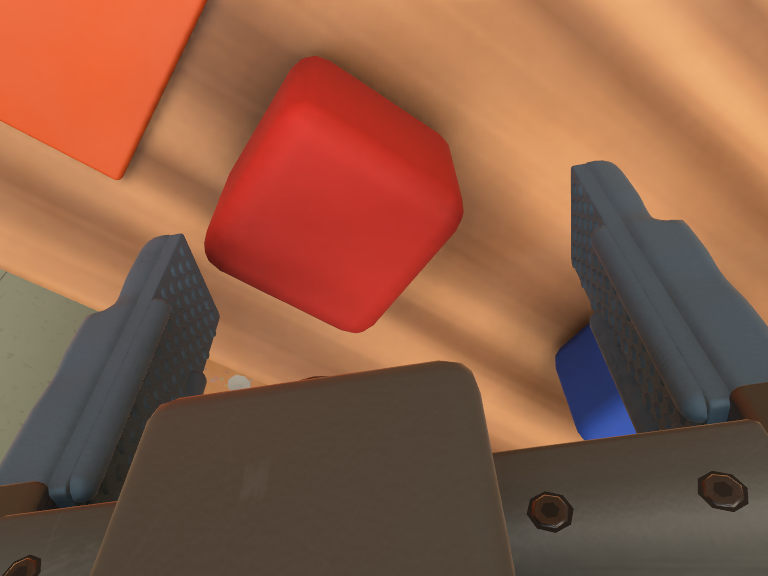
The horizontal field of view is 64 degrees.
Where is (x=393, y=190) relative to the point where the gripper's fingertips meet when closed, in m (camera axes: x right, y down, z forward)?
(0.003, -0.013, -0.006)

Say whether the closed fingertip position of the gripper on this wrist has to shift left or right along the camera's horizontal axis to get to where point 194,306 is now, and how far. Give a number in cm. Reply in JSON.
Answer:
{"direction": "left", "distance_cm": 4.6}

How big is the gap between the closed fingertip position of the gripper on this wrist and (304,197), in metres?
0.023

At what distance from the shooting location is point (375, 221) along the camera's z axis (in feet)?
0.512

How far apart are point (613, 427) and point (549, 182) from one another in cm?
8.6

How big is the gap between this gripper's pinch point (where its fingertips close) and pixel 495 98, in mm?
66

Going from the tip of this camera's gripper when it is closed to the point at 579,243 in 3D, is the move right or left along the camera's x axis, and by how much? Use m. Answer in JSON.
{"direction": "right", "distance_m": 0.048}

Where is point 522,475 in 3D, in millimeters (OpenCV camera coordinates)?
(16, 21, 70)

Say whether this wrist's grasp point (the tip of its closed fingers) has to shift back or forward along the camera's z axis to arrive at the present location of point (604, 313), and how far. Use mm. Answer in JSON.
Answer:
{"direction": "back", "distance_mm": 26}

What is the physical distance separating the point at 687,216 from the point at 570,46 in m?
0.077

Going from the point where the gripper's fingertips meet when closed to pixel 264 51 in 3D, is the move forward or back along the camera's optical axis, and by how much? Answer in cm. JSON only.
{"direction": "forward", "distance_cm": 2.1}

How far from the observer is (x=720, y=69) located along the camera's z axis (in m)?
0.185

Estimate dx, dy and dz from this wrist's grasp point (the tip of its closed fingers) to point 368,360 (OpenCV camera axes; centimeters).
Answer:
(-0.6, 4.0, 9.5)

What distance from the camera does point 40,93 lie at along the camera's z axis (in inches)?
7.12

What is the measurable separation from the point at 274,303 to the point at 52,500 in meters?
0.142

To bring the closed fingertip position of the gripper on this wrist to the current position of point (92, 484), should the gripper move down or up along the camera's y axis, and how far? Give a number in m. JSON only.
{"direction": "down", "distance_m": 0.042}

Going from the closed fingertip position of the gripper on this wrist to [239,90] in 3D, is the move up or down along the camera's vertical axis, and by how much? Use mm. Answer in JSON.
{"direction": "up", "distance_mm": 49}

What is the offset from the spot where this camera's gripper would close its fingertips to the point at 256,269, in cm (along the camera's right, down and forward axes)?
(-3.3, 0.6, 0.6)

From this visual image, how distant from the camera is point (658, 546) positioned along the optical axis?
0.061 metres

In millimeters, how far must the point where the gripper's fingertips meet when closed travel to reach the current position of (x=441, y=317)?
88
